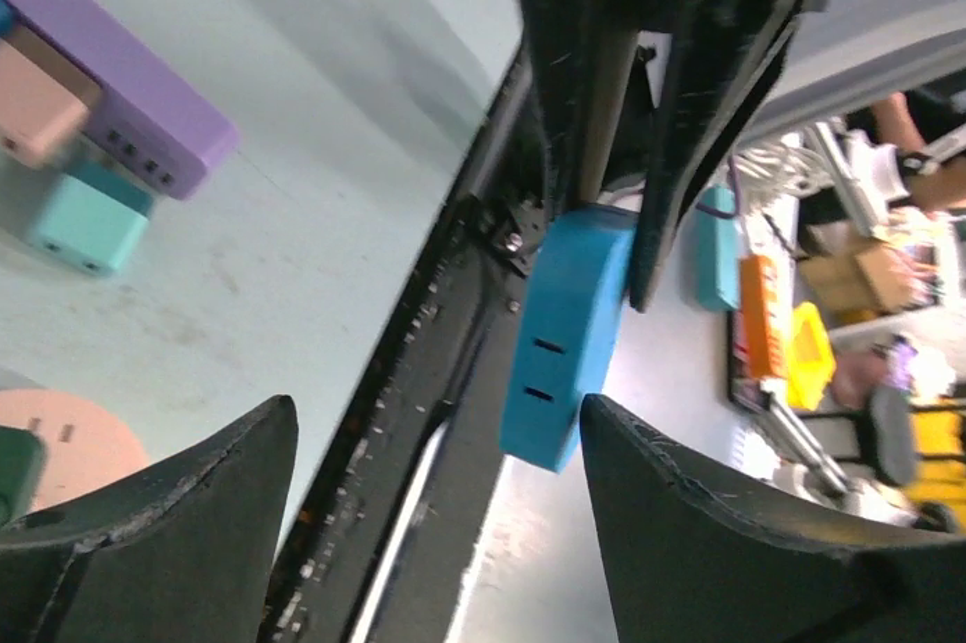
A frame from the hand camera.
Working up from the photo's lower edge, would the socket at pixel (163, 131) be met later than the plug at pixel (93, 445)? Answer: Yes.
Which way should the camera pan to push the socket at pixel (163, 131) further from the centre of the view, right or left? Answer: Right.
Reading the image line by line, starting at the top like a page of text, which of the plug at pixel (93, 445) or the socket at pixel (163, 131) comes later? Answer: The plug.
